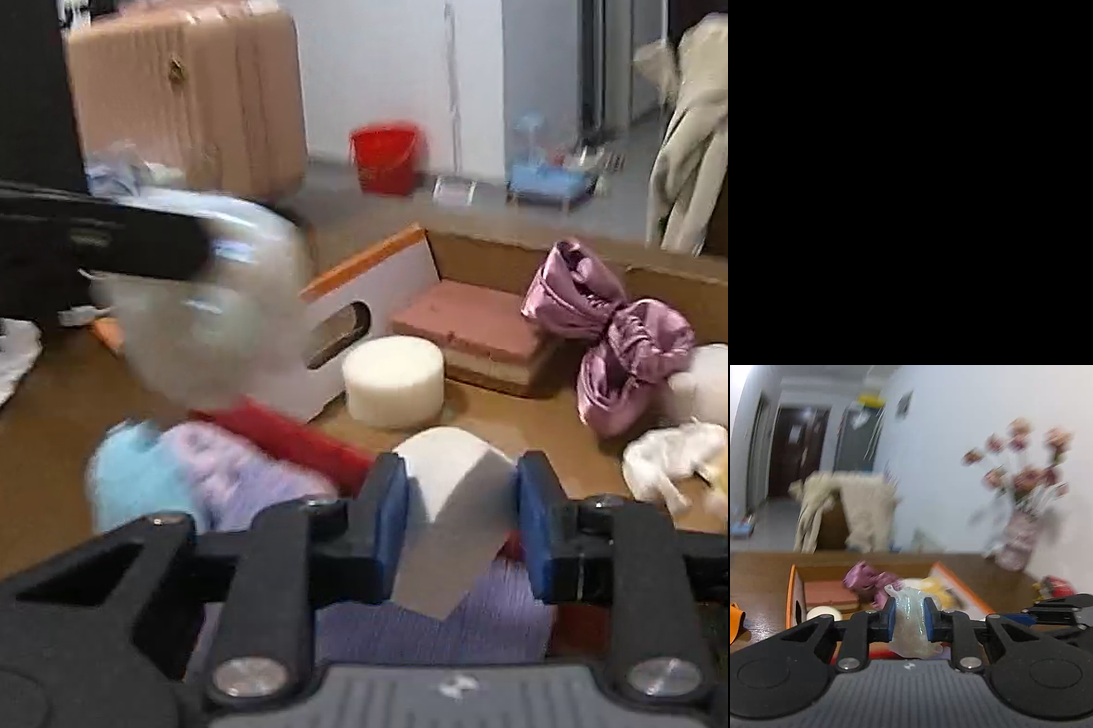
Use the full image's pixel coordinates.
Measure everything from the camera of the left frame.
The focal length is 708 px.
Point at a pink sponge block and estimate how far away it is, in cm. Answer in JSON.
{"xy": [468, 332], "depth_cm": 44.6}
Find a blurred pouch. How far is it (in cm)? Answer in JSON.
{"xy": [212, 311], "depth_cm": 17.3}
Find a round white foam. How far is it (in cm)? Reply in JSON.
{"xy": [391, 378], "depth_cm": 40.1}
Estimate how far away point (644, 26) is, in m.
4.17
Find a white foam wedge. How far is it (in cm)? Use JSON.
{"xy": [458, 491], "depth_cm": 13.4}
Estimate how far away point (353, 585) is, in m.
0.10
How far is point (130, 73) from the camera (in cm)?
65.3
